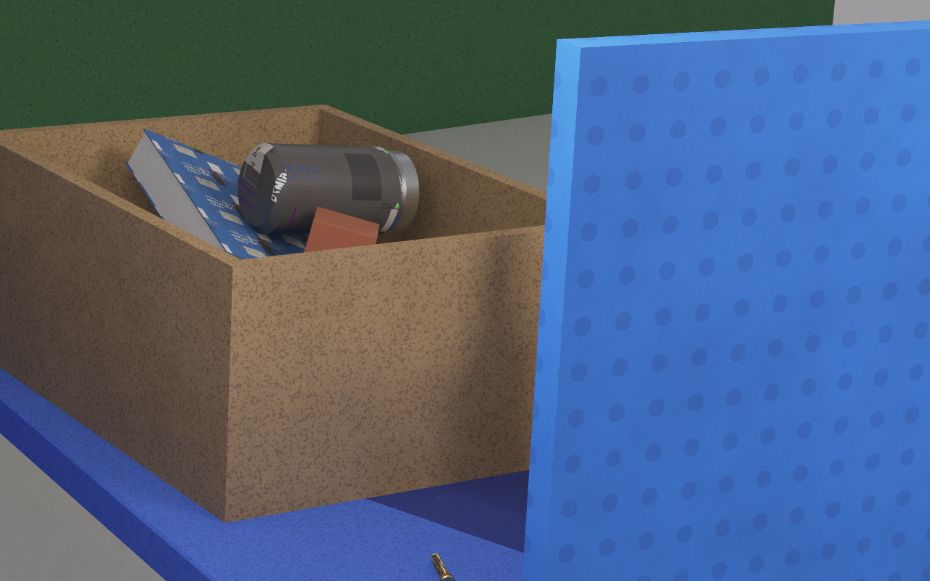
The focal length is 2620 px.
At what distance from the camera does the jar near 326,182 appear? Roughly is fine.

Somewhere near 1.9 m.

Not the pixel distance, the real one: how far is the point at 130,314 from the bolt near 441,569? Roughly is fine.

About 0.3 m, straight-line.

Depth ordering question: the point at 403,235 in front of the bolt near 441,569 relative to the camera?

Nope

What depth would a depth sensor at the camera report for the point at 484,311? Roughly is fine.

It's roughly 1.7 m from the lens.

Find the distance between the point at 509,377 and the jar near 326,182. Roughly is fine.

Just about 0.2 m.

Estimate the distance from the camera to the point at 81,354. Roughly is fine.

1.8 m from the camera.

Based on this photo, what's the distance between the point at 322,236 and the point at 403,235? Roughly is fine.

Around 0.2 m.

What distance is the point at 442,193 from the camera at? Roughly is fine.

1.9 m.

